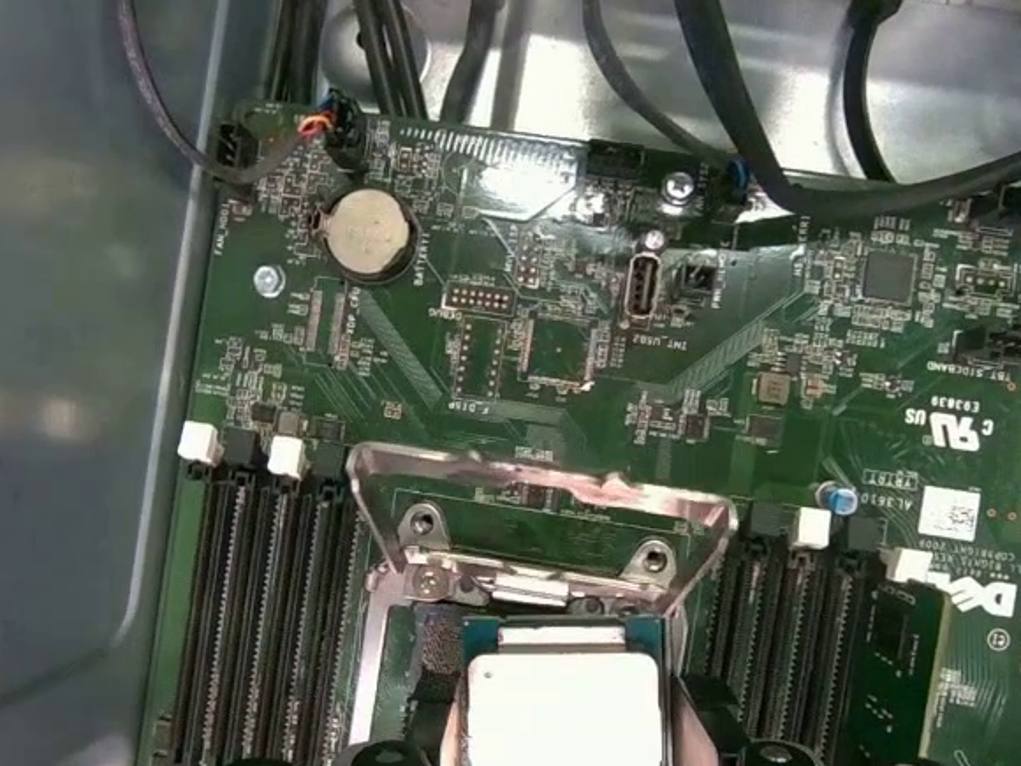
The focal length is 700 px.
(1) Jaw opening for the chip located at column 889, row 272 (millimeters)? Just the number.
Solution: 12
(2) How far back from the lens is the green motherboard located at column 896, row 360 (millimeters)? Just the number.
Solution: 165
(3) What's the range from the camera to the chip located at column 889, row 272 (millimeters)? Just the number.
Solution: 165
